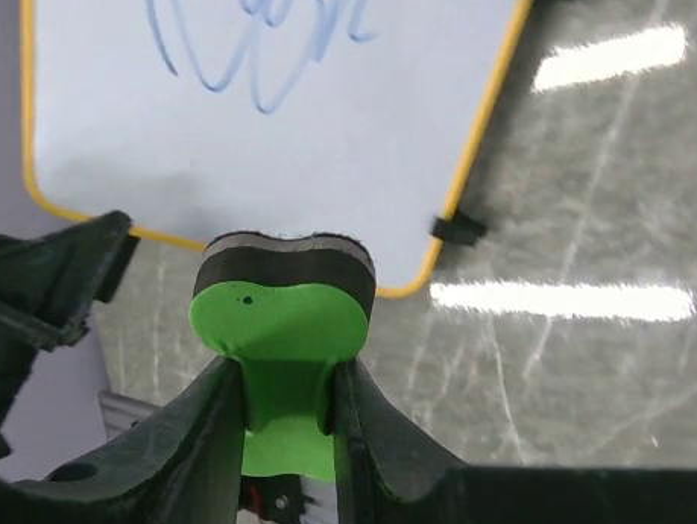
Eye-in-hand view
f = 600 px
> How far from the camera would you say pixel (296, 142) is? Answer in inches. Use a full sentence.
The distance from the camera to pixel (296, 142) comes out to 14.6 inches.
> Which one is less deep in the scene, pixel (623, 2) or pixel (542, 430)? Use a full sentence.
Checking pixel (623, 2) against pixel (542, 430), the one with less depth is pixel (623, 2).
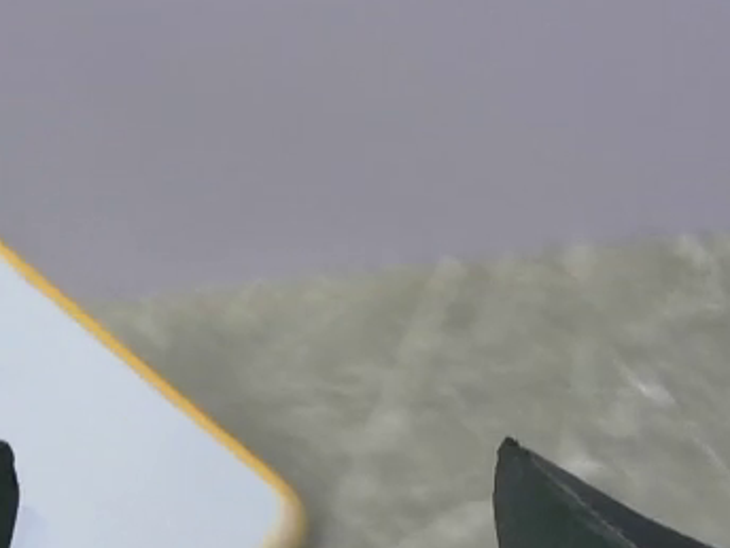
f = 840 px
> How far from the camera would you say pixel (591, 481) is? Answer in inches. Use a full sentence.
The distance from the camera to pixel (591, 481) comes out to 18.2 inches.
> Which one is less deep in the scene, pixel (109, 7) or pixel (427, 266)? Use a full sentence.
Checking pixel (109, 7) against pixel (427, 266), the one with less depth is pixel (109, 7).
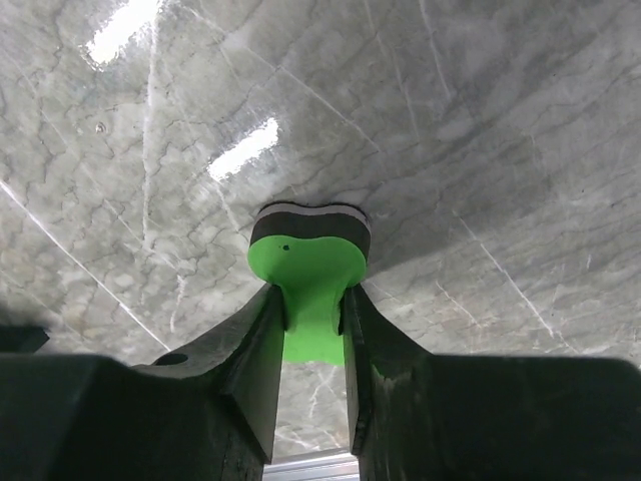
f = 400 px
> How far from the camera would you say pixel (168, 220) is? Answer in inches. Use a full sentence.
The distance from the camera to pixel (168, 220) comes out to 5.5 inches.
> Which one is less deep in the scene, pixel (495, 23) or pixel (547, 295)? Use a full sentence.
Checking pixel (495, 23) against pixel (547, 295), the one with less depth is pixel (495, 23).
